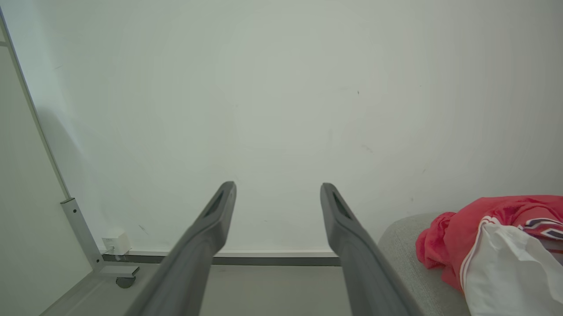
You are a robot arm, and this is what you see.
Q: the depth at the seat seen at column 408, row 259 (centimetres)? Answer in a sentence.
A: The camera is separated from the seat seen at column 408, row 259 by 35.5cm.
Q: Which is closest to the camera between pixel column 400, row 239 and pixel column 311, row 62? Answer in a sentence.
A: Looking at pixel column 400, row 239 and pixel column 311, row 62, what sits nearer the lens is pixel column 400, row 239.
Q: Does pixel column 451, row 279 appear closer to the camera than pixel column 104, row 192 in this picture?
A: Yep
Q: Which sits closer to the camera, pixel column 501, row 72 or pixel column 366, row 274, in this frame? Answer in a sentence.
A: Between pixel column 501, row 72 and pixel column 366, row 274, the lens is nearest to pixel column 366, row 274.
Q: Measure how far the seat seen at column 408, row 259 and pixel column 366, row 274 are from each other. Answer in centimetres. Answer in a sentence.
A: A straight line from the seat seen at column 408, row 259 to pixel column 366, row 274 would be 36.5cm long.
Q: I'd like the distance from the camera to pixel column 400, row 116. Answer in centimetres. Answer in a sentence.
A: The photo places pixel column 400, row 116 at a depth of 58.2cm.
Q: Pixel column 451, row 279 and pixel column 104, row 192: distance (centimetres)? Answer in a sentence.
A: Pixel column 451, row 279 and pixel column 104, row 192 sit about 111.9cm from each other.
